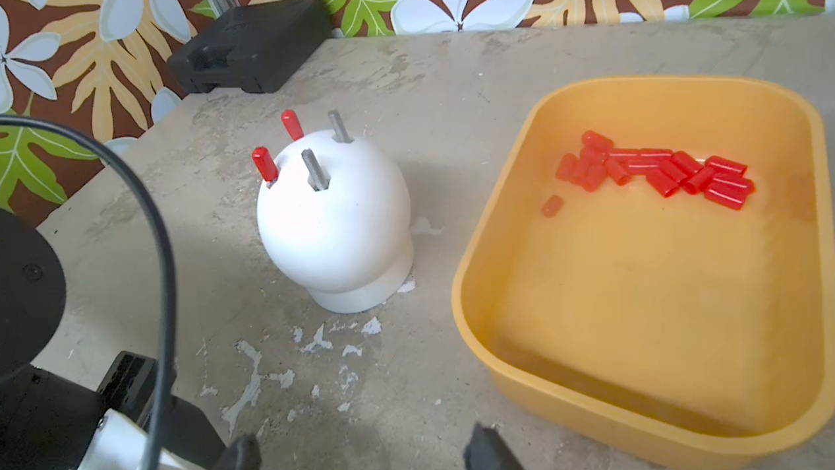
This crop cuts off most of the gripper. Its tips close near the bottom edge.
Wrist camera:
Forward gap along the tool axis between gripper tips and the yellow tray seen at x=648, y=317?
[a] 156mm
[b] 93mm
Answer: a
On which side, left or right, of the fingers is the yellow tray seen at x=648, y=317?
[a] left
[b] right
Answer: b
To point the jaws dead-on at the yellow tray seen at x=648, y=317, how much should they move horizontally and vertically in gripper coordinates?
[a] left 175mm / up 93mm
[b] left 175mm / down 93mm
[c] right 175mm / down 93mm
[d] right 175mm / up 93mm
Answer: c
